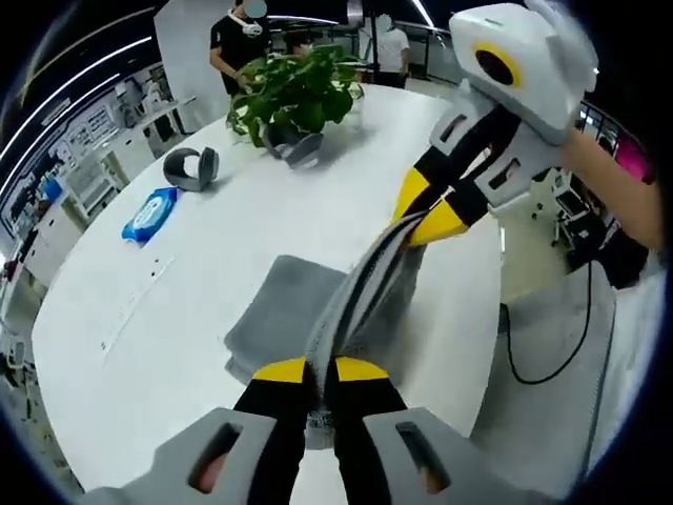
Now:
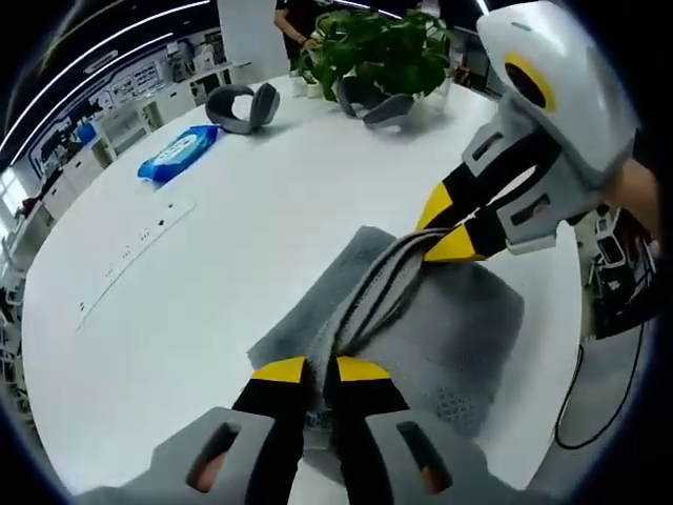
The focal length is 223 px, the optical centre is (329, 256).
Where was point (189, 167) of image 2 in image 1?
[162, 226]
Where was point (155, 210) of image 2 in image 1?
[144, 265]
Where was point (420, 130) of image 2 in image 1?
[335, 156]
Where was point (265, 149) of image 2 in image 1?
[217, 201]
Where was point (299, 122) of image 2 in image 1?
[238, 170]
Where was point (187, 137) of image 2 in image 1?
[154, 199]
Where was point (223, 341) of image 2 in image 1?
[210, 341]
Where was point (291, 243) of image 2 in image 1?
[241, 273]
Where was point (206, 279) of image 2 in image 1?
[193, 306]
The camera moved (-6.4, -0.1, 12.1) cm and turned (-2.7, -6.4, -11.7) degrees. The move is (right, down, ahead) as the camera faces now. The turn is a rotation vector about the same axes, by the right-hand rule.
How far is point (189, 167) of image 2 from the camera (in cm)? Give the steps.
In image 1: (162, 226)
Lens distortion: too large to triangulate
Depth ≈ 32.5 cm
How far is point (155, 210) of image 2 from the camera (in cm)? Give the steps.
In image 1: (144, 265)
Lens distortion: too large to triangulate
Depth ≈ 26.5 cm
